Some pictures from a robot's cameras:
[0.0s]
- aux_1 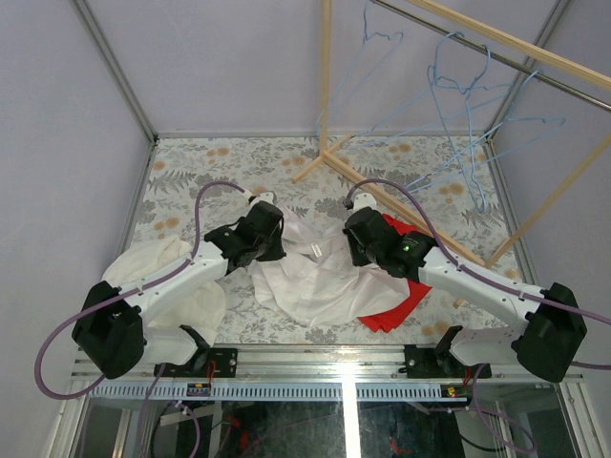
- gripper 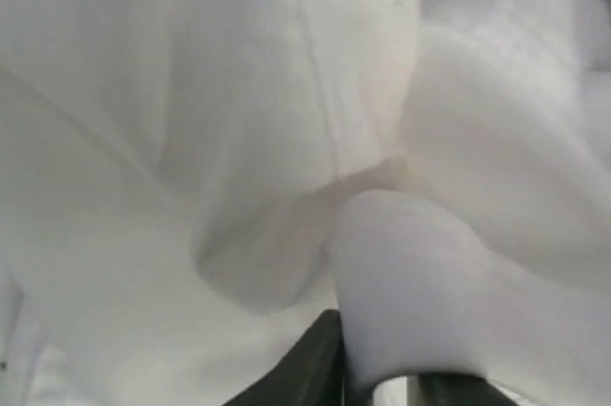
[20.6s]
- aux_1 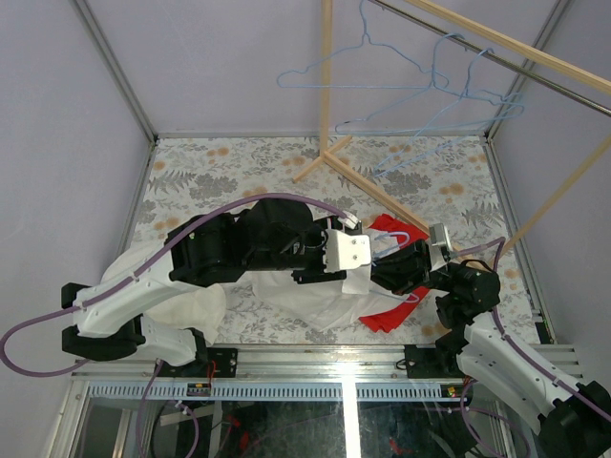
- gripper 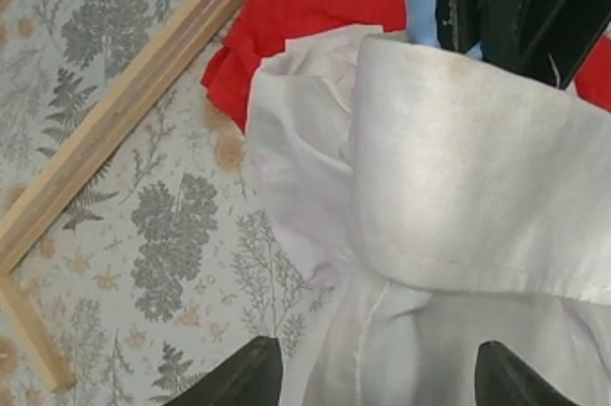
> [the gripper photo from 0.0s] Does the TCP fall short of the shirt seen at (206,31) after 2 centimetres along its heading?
Yes
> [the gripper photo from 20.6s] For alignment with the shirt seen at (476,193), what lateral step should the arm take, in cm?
2.1 to the right
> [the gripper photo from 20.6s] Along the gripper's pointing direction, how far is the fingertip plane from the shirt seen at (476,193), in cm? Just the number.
1.3
